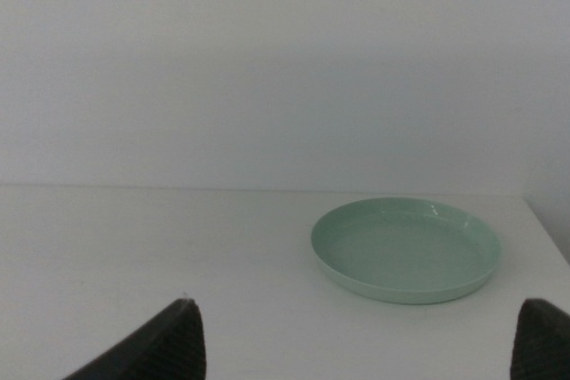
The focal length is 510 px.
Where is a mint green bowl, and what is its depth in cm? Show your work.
Pixel: (406, 249)
Edges: (314, 250), (499, 250)
Apparent size = 499 - 314 = 185 px
True size ≈ 18.2 cm
Distance = focal length × true size / apparent size = 510 × 18.2 / 185 = 50.2 cm
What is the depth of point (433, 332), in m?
0.409
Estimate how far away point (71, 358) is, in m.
0.364
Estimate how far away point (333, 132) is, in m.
0.623
